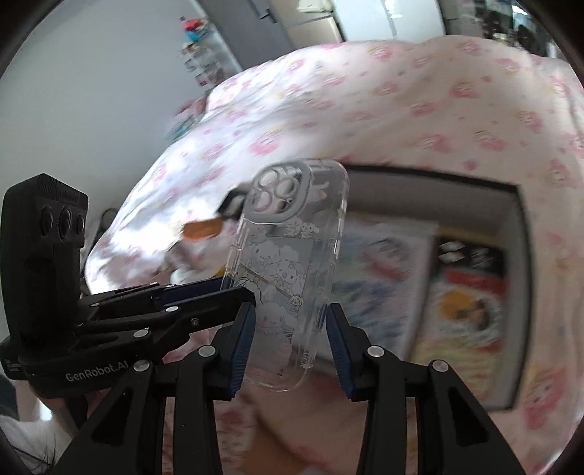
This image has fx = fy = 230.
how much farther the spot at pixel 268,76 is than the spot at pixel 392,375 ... 0.675 m
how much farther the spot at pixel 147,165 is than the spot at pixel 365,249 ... 1.479 m
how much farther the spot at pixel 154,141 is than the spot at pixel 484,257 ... 1.529 m
